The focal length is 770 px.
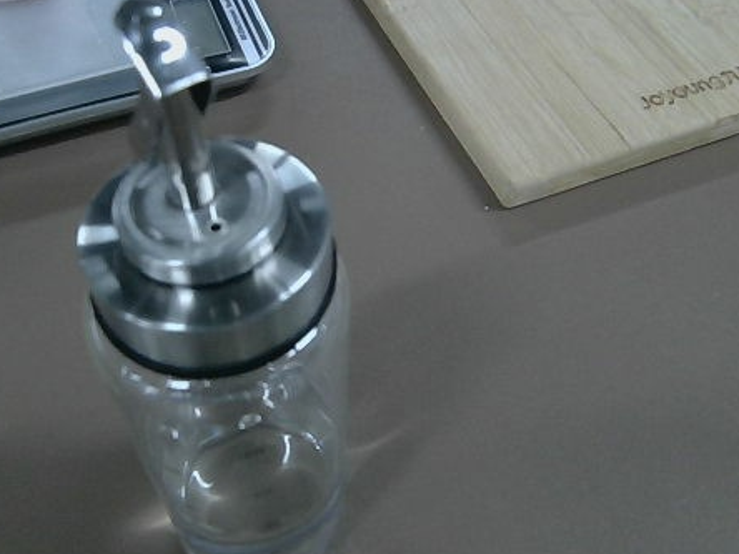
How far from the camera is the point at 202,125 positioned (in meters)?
0.129

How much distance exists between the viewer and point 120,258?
0.144m

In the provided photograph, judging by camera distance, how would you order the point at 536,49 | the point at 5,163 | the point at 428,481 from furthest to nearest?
the point at 536,49
the point at 5,163
the point at 428,481

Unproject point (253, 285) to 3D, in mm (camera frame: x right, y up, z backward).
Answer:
(-22, -2, -143)

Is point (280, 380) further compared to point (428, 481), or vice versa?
point (428, 481)

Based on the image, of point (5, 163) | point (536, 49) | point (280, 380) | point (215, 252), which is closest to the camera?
point (215, 252)

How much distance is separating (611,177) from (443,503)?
0.184 metres

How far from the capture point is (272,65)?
1.390 ft

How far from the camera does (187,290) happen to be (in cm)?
14.0

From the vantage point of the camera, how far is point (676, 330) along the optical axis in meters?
0.331

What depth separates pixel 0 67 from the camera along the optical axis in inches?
14.37

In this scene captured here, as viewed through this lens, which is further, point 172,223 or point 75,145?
point 75,145

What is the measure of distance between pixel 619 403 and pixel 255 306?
21.1 cm

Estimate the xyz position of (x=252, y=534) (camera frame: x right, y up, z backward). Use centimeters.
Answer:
(-3.3, -7.3, -21.7)

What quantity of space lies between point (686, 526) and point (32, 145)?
13.49 inches

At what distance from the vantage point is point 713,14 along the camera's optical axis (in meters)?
0.427

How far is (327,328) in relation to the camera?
0.540ft

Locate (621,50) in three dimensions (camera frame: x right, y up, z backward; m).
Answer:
(0.132, 0.119, -0.409)

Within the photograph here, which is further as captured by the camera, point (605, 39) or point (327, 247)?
point (605, 39)

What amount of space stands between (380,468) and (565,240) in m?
0.139

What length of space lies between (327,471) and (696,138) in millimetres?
267

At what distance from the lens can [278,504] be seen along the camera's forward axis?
20.8cm

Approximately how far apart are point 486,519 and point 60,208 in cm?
24.0
